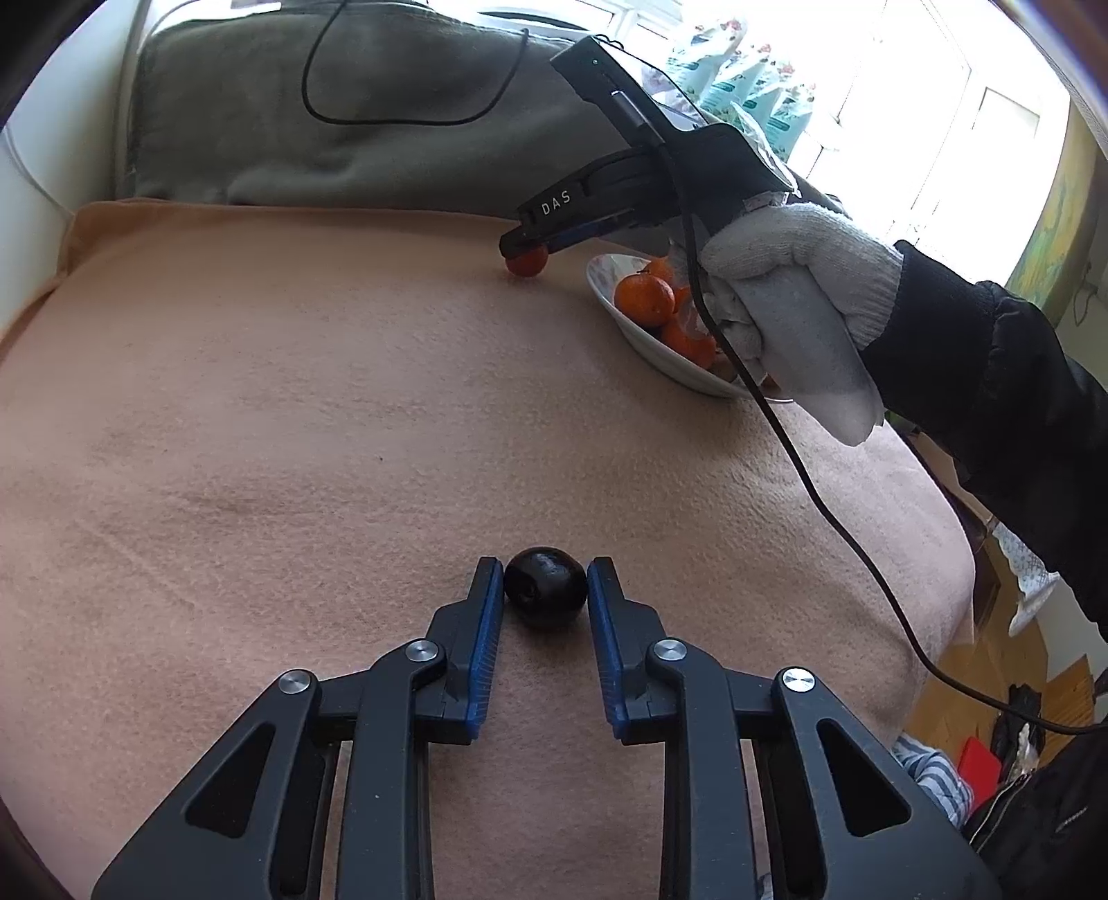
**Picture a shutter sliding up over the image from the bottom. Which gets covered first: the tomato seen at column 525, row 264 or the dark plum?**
the dark plum

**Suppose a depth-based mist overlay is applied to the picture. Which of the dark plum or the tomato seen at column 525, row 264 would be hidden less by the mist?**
the dark plum

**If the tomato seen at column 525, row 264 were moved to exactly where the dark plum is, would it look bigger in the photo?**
yes

